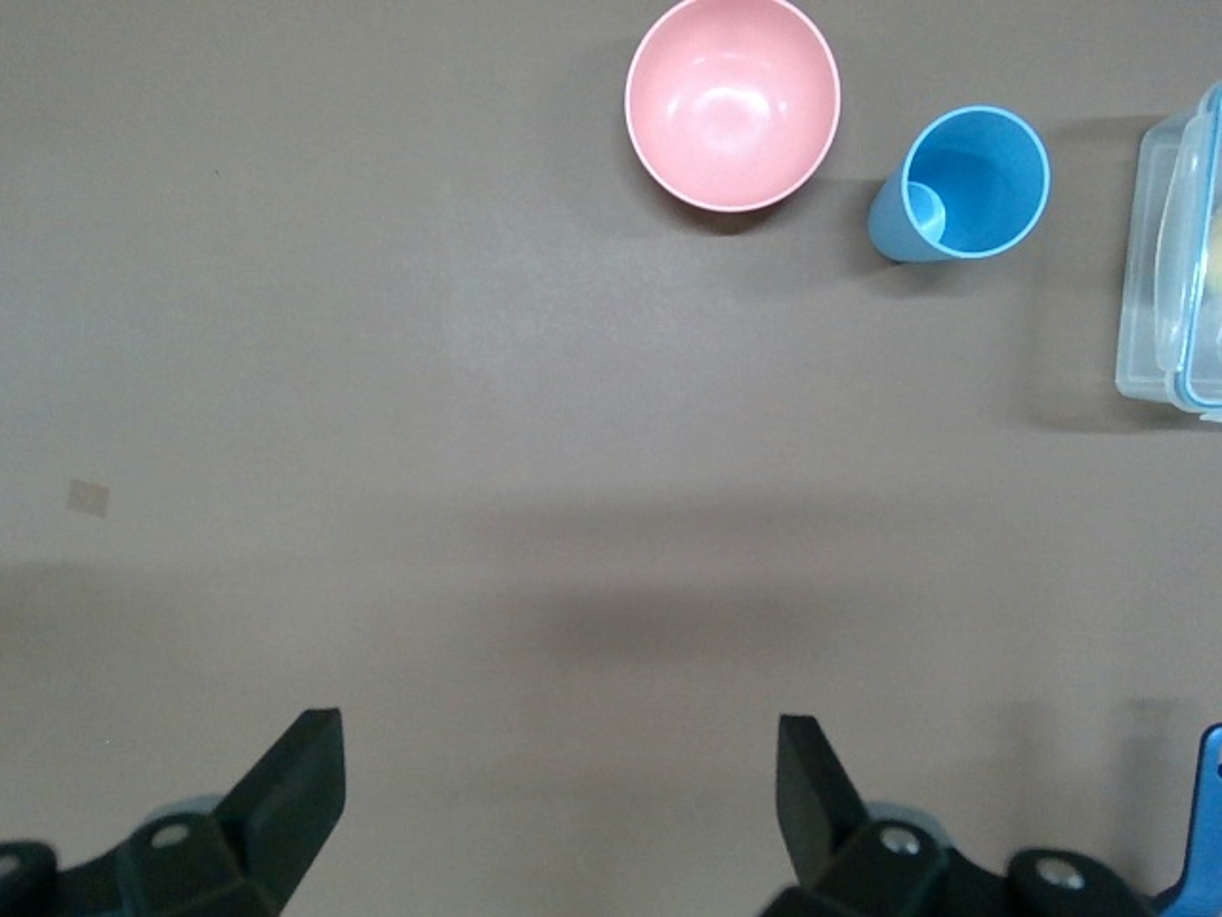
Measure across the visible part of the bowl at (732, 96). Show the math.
Real size ~ 13.6 cm
Opposite edges: (625, 106), (839, 106)
Size in pixels = 839 - 625 = 214 px
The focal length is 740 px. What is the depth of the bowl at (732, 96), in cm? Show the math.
Distance from the camera = focal length * real size / size in pixels = 740 * 13.6 / 214 = 47.0 cm
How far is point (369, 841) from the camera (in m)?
0.580
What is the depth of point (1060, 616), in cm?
55.2
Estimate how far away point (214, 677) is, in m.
0.568
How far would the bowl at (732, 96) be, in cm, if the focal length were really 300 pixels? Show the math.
Distance from the camera = focal length * real size / size in pixels = 300 * 13.6 / 214 = 19.1 cm
